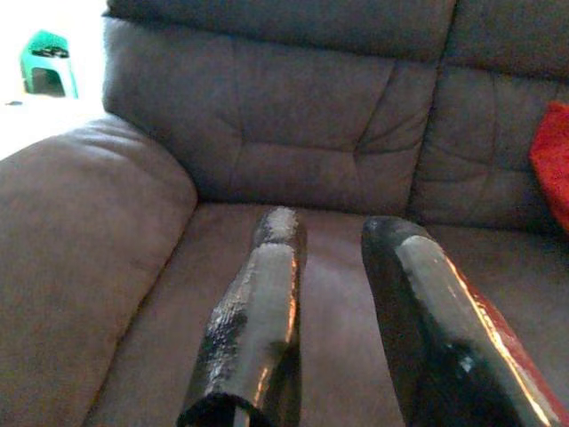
Prompt: Tell me the distance between point <155, 294> and point <159, 53>. [inches]
Response: 16.5

Prompt: What depth does the camera see point <299, 89> at, in inches?
Response: 25.8

Prompt: Guess how far point <325, 54> is from the lens. [inches]
Response: 25.6

Prompt: What's the camera's distance to point <263, 133>, in inches?
Response: 26.4

Prompt: What's the depth of point <249, 14> in this frame, in inches?
Response: 24.3

Prompt: Please verify whether the lens is less than 32 inches from point <155, 294>.
Response: yes

Prompt: depth from camera for point <159, 53>
[inches]
Response: 24.7

Prompt: From where this photo was taken, how far away is point <223, 92>, in inches?
Response: 25.4

